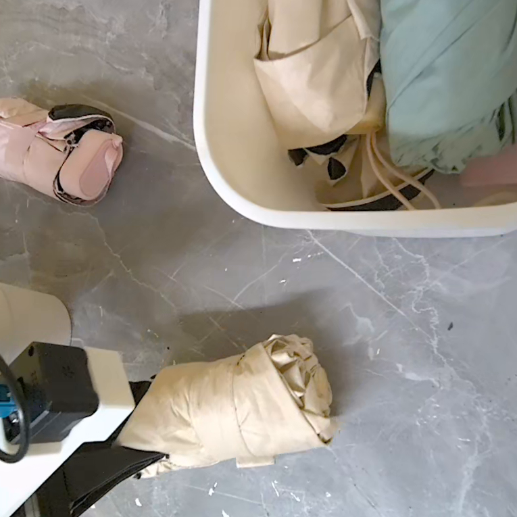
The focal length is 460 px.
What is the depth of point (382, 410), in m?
0.290
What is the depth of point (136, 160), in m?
0.395
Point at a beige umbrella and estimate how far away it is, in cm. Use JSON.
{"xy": [244, 403], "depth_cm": 27.2}
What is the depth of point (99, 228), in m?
0.411
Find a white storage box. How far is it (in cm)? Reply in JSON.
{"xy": [212, 91], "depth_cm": 20.3}
